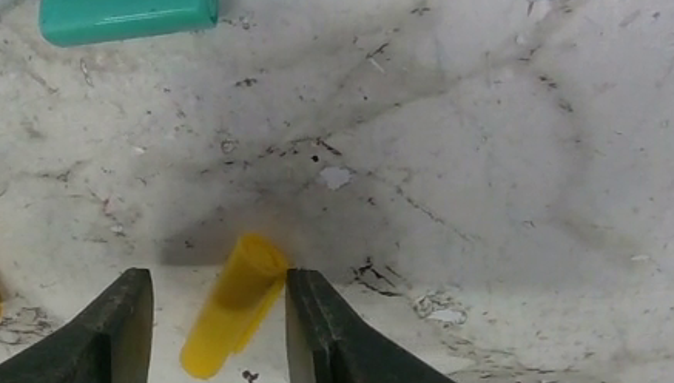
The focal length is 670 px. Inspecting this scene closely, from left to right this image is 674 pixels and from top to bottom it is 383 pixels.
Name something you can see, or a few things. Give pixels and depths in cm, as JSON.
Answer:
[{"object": "yellow cap", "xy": [236, 301], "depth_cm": 15.1}, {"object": "teal cap", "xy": [128, 0], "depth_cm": 11.2}, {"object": "marble table", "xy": [596, 57], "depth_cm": 12.5}]

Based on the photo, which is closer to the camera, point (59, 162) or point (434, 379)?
point (434, 379)

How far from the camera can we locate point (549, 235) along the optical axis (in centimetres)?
14.7

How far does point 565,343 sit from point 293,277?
0.230ft

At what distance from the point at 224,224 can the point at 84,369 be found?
65 mm

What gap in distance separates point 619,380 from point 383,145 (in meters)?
0.086

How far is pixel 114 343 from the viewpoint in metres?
0.098

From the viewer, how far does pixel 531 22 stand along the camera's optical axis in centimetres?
12.2

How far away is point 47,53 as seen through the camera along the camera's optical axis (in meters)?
0.127

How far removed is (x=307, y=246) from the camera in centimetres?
15.1

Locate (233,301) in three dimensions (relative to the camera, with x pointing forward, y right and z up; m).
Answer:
(0.151, -0.024, -0.025)

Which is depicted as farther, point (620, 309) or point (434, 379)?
point (620, 309)

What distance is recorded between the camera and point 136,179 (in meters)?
0.142

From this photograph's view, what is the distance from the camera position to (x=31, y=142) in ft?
0.453

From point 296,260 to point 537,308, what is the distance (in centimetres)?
5.5

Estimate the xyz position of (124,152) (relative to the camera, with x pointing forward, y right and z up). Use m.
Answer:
(0.139, -0.046, 0.008)

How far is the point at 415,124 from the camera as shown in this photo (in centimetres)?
13.3

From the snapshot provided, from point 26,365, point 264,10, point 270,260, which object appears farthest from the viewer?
point 270,260
